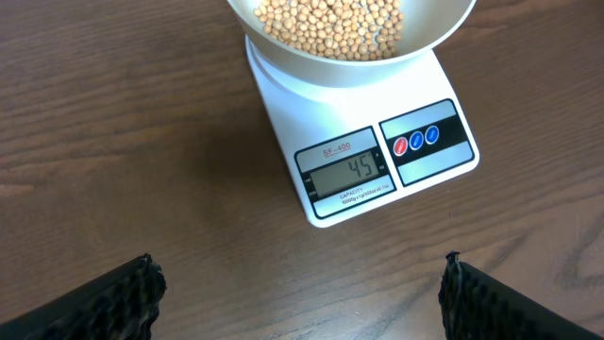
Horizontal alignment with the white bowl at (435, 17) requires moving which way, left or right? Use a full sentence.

Horizontally, the white bowl at (435, 17) is offset from the gripper to the right.

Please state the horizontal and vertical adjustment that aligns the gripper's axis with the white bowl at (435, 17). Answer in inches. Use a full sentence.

The in-plane displacement from the gripper axis to the white bowl at (435, 17) amounts to 3.6 in right and 2.9 in up.

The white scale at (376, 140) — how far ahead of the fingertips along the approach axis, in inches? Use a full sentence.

The axial distance from the jaws to the white scale at (376, 140) is 6.3 in.

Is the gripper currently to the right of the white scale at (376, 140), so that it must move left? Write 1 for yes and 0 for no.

0

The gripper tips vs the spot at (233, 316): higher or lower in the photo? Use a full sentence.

The gripper tips are higher in the photo.

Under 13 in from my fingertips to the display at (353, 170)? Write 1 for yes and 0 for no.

1

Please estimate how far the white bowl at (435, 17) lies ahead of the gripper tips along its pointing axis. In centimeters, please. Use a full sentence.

To be level with the white bowl at (435, 17), the gripper must still advance 16.9 cm.

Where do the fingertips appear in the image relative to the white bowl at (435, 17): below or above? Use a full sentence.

The fingertips appear below the white bowl at (435, 17) in the image.

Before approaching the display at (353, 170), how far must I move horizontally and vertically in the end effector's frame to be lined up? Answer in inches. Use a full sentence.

To line the gripper up with the display at (353, 170) in its own frame, it should move 1.5 in right and 1.3 in down.

